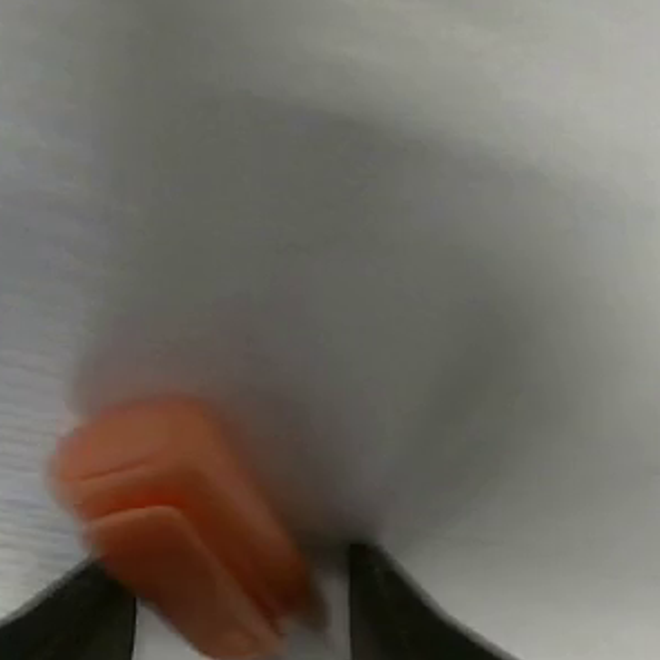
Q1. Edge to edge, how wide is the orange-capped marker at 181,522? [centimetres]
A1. I'd put it at 2.3 cm.

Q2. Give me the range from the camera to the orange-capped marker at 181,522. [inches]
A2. About 4.4 in from the camera.

